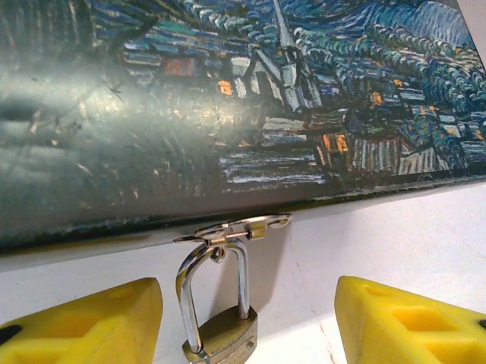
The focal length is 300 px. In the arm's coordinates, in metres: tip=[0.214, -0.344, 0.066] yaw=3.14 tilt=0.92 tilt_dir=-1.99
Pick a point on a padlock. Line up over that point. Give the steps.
Padlock: at (220, 334)
Spot straight below the gripper: (233, 290)
Offset right in the image ≈ 0.001 m
Offset up in the image ≈ -0.015 m
Image right, in the arm's axes = (cos(yaw), sin(yaw)) = (cos(3.14), sin(3.14)) = (-1.000, 0.002)
Image up, in the arm's axes = (-sin(yaw), cos(yaw)) = (-0.002, -1.000)
Move = offset right × image right + offset up × image up = 0.001 × (-1.000, 0.002) + (-0.015) × (-0.002, -1.000) = (-0.001, 0.015) m
New position = tip + move = (0.214, -0.344) + (-0.001, 0.015) = (0.213, -0.329) m
Distance to move = √((-0.001)² + 0.015²) = 0.015 m
Lined up to begin with (within 0.02 m)? 0.015 < 0.02, so yes
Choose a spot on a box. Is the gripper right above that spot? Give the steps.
Box: at (228, 114)
Spot straight below the gripper: (233, 290)
Offset right in the image ≈ -0.025 m
Offset up in the image ≈ 0.035 m
Image right, in the arm's axes = (cos(yaw), sin(yaw)) = (cos(3.14), sin(3.14)) = (-1.000, 0.002)
Image up, in the arm's axes = (-sin(yaw), cos(yaw)) = (-0.002, -1.000)
Move = offset right × image right + offset up × image up = -0.025 × (-1.000, 0.002) + 0.035 × (-0.002, -1.000) = (0.025, -0.035) m
New position = tip + move = (0.214, -0.344) + (0.025, -0.035) = (0.239, -0.379) m
Distance to move = √(0.025² + (-0.035)²) = 0.043 m
Lined up (within 0.02 m)? 0.043 ≥ 0.02, so no
